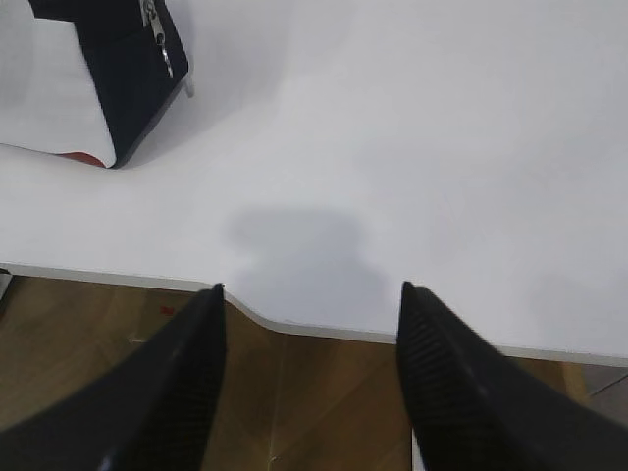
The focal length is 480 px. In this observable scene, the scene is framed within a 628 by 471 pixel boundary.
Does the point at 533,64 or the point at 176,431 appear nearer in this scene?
the point at 176,431

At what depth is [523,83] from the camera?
491mm

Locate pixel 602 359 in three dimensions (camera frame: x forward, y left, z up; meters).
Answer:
(0.329, -0.194, -0.096)

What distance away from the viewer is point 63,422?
0.07 m

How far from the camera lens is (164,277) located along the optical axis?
0.34 meters

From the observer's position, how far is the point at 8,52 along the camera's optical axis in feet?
1.06

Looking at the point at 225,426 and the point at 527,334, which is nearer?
the point at 527,334

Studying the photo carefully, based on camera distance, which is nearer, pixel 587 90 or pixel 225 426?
pixel 587 90

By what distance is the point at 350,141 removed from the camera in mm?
431

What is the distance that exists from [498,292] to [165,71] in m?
0.31

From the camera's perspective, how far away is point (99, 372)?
1129 millimetres

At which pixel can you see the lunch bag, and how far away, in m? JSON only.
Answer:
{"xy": [108, 69], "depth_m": 0.341}

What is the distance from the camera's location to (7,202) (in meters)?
0.37

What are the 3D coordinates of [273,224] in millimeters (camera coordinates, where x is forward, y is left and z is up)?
(374, 34, -5)

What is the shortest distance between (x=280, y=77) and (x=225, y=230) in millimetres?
188

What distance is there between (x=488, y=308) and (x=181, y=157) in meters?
0.27

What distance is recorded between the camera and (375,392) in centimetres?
116.1

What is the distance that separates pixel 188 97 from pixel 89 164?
11.1cm
